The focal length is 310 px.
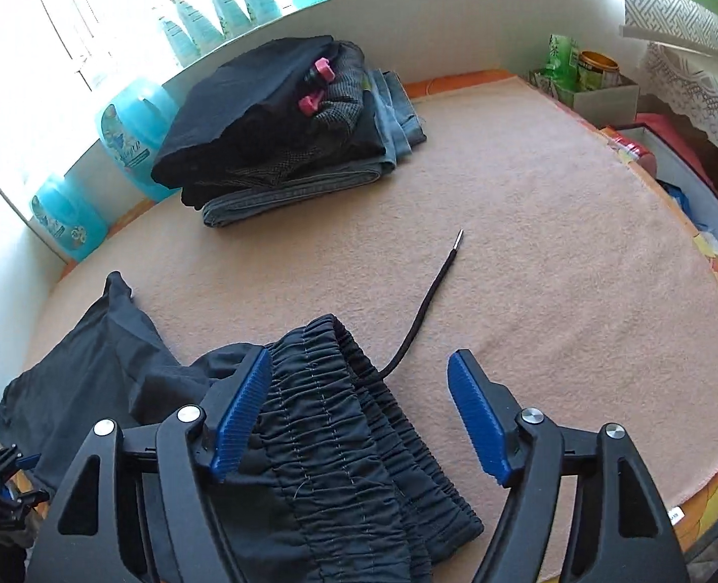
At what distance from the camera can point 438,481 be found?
123 mm

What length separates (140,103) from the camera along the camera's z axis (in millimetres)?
340

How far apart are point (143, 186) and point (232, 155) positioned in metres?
0.34

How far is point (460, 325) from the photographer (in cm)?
18.4

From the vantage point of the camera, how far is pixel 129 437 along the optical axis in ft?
0.21

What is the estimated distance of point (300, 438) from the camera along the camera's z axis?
0.431 feet

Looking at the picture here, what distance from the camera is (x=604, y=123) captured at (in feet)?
1.08

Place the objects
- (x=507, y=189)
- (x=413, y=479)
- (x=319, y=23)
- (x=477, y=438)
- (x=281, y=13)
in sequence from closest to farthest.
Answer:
(x=477, y=438) → (x=413, y=479) → (x=507, y=189) → (x=319, y=23) → (x=281, y=13)

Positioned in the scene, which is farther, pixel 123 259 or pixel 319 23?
pixel 123 259

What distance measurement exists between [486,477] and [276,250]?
0.793 ft

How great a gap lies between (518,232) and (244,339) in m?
0.22

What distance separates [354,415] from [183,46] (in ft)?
2.34

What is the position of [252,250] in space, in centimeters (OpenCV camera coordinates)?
(-10.2, -3.8, 28.7)

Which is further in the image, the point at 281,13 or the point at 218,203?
the point at 281,13

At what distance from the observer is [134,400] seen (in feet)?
0.57

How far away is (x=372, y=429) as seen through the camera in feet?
0.45

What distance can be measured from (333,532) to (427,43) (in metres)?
0.57

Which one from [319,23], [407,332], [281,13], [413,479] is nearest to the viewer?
[413,479]

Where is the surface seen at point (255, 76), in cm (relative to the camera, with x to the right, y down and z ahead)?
(-12.4, -25.3, 29.1)

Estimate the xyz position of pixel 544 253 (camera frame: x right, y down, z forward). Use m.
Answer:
(0.131, -0.025, 0.191)

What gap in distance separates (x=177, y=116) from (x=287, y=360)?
0.998 ft

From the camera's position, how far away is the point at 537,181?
9.04 inches

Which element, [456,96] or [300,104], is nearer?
[300,104]
